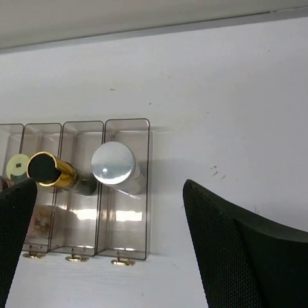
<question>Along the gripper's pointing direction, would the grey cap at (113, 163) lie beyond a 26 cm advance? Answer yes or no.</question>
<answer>no</answer>
